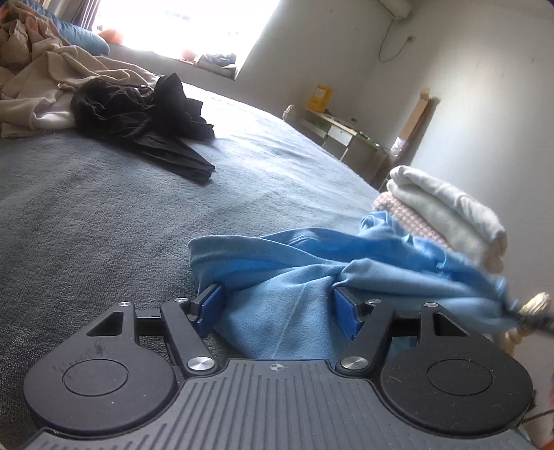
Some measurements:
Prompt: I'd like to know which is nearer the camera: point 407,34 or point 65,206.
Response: point 65,206

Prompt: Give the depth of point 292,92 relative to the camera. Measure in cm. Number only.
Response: 209

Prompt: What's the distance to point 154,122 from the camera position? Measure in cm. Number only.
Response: 33

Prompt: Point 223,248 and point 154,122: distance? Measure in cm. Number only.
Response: 29

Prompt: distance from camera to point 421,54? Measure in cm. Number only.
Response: 169

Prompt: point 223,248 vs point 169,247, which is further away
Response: point 169,247

